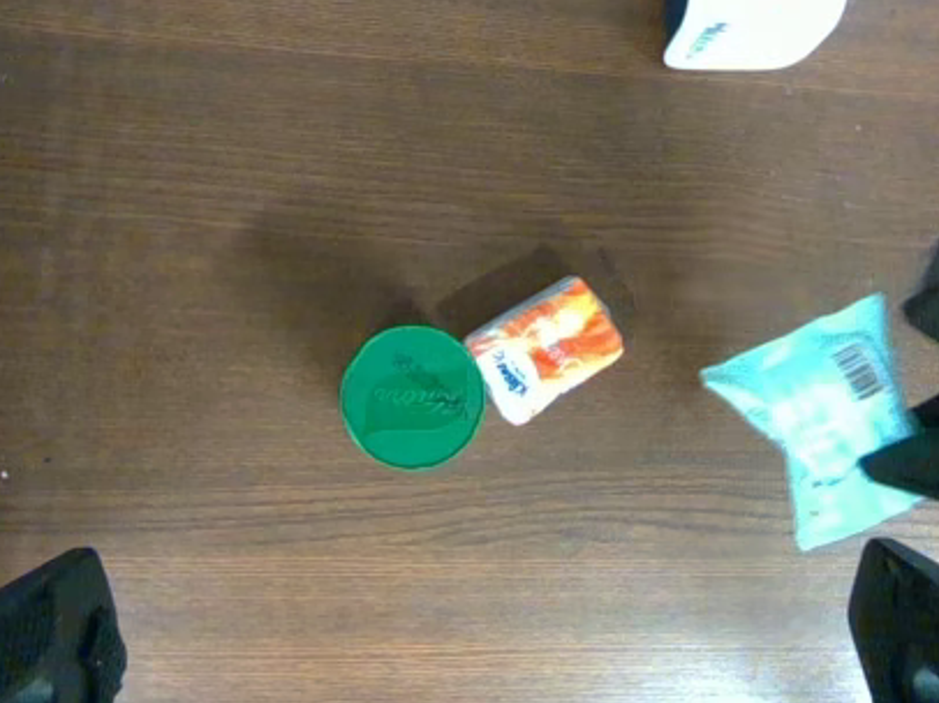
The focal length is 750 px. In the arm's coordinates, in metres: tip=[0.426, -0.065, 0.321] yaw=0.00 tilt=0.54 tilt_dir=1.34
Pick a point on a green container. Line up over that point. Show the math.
Green container: pixel (410, 380)
Going straight down, the gripper lands at: (409, 430)
Offset right in the picture ≈ 0.000 m
Offset up in the picture ≈ 0.022 m
Picture right, in the arm's axes = (cos(yaw), sin(yaw)) = (cos(0.00), sin(0.00)) = (1.000, 0.000)
Picture up, in the arm's axes = (-sin(yaw), cos(yaw)) = (0.000, 1.000)
Move = offset right × picture right + offset up × picture up = 0.000 × (1.000, 0.000) + 0.022 × (0.000, 1.000) = (0.000, 0.022) m
Target = tip + move = (0.426, -0.065) + (0.000, 0.022) = (0.426, -0.043) m
Length of the move = √(0.000² + 0.022²) = 0.022 m
Lined up already (within 0.02 m)? 0.022 ≥ 0.02, so no
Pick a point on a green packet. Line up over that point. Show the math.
Green packet: pixel (812, 387)
Going straight down, the gripper lands at: (409, 430)
Offset right in the picture ≈ 0.179 m
Offset up in the picture ≈ 0.021 m
Picture right, in the arm's axes = (cos(yaw), sin(yaw)) = (cos(0.00), sin(0.00)) = (1.000, 0.000)
Picture up, in the arm's axes = (-sin(yaw), cos(yaw)) = (0.000, 1.000)
Move = offset right × picture right + offset up × picture up = 0.179 × (1.000, 0.000) + 0.021 × (0.000, 1.000) = (0.179, 0.021) m
Target = tip + move = (0.426, -0.065) + (0.179, 0.021) = (0.605, -0.044) m
Length of the move = √(0.179² + 0.021²) = 0.180 m
Lined up already (within 0.02 m)? 0.180 ≥ 0.02, so no
